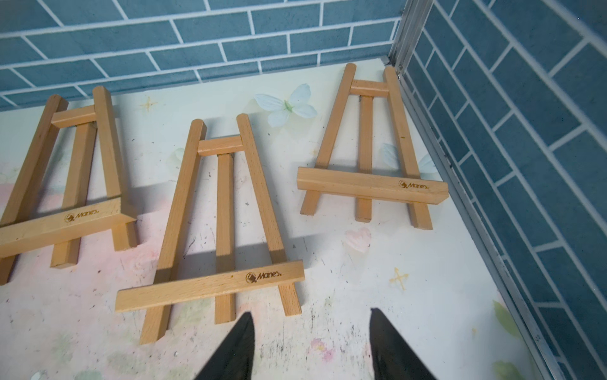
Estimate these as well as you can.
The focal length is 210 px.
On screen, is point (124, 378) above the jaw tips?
no
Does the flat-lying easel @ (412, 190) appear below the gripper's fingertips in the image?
no
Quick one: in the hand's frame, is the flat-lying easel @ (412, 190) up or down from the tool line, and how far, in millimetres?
27 millimetres down
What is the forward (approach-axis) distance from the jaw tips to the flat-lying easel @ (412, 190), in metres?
0.186 metres
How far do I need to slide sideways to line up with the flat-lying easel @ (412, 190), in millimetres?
133 millimetres right
